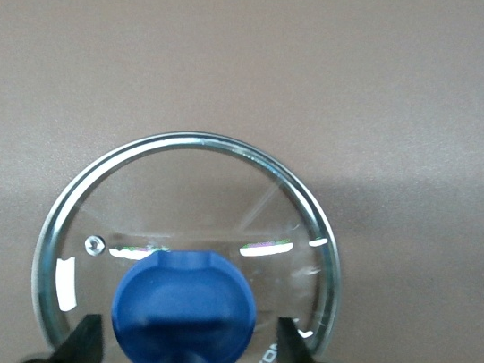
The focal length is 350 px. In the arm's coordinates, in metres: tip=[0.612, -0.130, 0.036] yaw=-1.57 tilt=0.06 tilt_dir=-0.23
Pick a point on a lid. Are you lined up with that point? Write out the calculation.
Lid: pixel (185, 235)
Spot straight below the gripper: (189, 341)
Error right in the image ≈ -0.004 m
Error up in the image ≈ 0.046 m
Image right, in the arm's axes = (cos(yaw), sin(yaw)) = (cos(-1.57), sin(-1.57)) = (0.001, -1.000)
Image up, in the arm's axes = (-sin(yaw), cos(yaw)) = (1.000, 0.001)
Move = error right × image right + error up × image up = -0.004 × (0.001, -1.000) + 0.046 × (1.000, 0.001) = (0.046, 0.004) m
Goal = tip + move = (0.612, -0.130) + (0.046, 0.004) = (0.658, -0.126) m
Distance to move = √(0.046² + 0.004²) = 0.046 m
Lined up (within 0.02 m)? 0.046 ≥ 0.02, so no
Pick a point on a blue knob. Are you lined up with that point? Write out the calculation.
Blue knob: pixel (183, 309)
Spot straight below the gripper: (189, 341)
Error right in the image ≈ -0.001 m
Error up in the image ≈ 0.021 m
Image right, in the arm's axes = (cos(yaw), sin(yaw)) = (cos(-1.57), sin(-1.57)) = (0.001, -1.000)
Image up, in the arm's axes = (-sin(yaw), cos(yaw)) = (1.000, 0.001)
Move = error right × image right + error up × image up = -0.001 × (0.001, -1.000) + 0.021 × (1.000, 0.001) = (0.021, 0.001) m
Goal = tip + move = (0.612, -0.130) + (0.021, 0.001) = (0.633, -0.129) m
Distance to move = √(0.021² + 0.001²) = 0.021 m
Lined up (within 0.02 m)? 0.021 ≥ 0.02, so no
